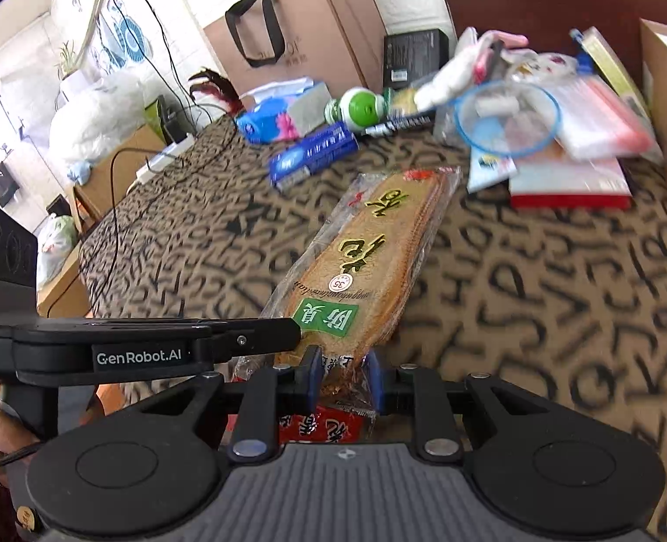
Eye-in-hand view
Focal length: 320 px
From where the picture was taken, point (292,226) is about 0.322 m away.
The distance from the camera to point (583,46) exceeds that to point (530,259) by 0.061 m.
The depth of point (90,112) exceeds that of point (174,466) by 0.722 m.
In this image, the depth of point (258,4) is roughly 0.402 m.
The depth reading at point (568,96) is 0.210 m.
